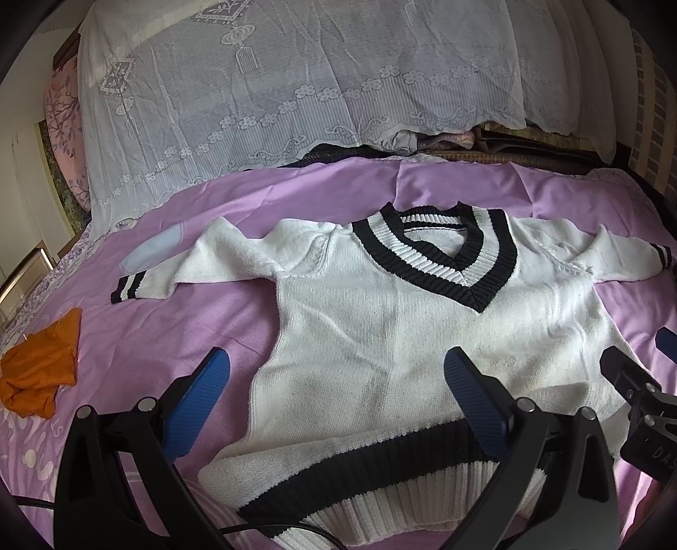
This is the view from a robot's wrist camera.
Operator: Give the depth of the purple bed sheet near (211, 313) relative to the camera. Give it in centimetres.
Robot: Approximately 25.8 centimetres.
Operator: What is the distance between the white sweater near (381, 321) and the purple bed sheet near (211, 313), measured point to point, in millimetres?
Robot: I get 181 millimetres.
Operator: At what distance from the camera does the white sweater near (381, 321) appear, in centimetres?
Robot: Around 19.3 centimetres.
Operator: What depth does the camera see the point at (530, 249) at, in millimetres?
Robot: 257 millimetres.
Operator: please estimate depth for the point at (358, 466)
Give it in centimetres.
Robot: Estimated at 10.3 centimetres.
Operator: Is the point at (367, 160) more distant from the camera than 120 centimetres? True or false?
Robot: False.
